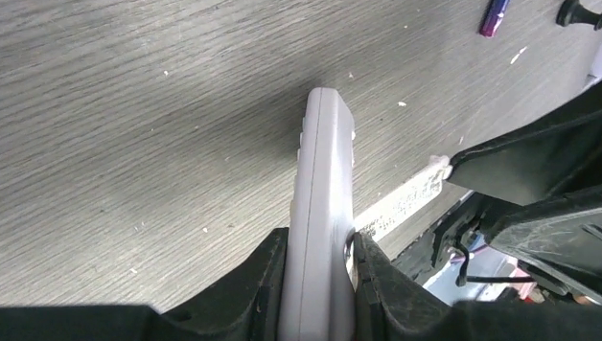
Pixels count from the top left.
Estimate the distance from the camera to the purple-blue battery at <498, 4>. Answer in inches. Reply in plain English.
=> The purple-blue battery at <498, 4> lies at roughly 10.6 inches from the camera.
Estimate the distance from the camera to the spot at pixel <92, 153>. Answer in inches. Reply in plain English.
=> The spot at pixel <92, 153> lies at roughly 5.5 inches from the camera.
Estimate the distance from the camera to the spot at pixel <302, 164>. Answer in inches. Reply in plain English.
=> The spot at pixel <302, 164> lies at roughly 5.9 inches from the camera.
Estimate the distance from the camera to the spot at pixel <203, 96>. Answer in inches. Reply in plain English.
=> The spot at pixel <203, 96> lies at roughly 6.3 inches from the camera.
Estimate the distance from the camera to the spot at pixel <289, 265>. Answer in inches. Reply in plain English.
=> The spot at pixel <289, 265> lies at roughly 4.6 inches from the camera.
Estimate the distance from the camera to the spot at pixel <207, 108>. Answer in inches. Reply in plain English.
=> The spot at pixel <207, 108> lies at roughly 6.4 inches from the camera.
